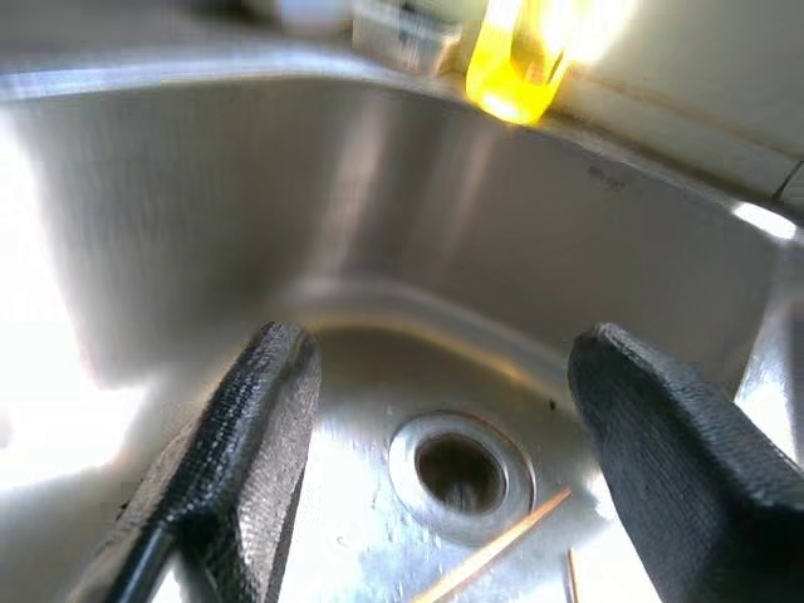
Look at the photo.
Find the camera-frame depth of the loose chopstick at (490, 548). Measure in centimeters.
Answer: approximately 32.2 cm
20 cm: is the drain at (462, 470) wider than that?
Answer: no
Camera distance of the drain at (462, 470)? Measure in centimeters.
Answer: approximately 36.5 cm
